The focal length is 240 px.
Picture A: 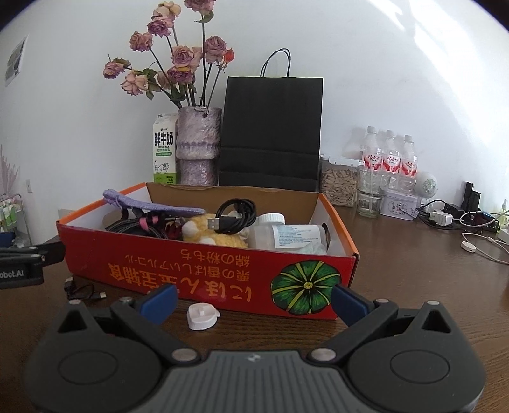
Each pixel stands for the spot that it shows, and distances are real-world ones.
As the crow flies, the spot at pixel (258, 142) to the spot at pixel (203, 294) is 455 mm.
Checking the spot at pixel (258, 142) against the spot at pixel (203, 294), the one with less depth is the spot at pixel (203, 294).
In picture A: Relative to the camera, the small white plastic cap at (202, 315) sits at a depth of 193 mm.
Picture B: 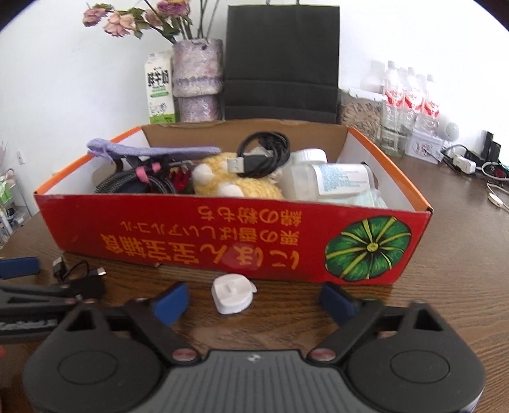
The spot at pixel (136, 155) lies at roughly 198 mm from the camera.
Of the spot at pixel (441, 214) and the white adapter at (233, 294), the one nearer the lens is the white adapter at (233, 294).
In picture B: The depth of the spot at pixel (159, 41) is 480 mm.
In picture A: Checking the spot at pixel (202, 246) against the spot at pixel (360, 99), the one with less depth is the spot at pixel (202, 246).
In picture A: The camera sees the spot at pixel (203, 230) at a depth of 259 mm.
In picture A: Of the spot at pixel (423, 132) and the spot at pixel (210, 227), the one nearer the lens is the spot at pixel (210, 227).
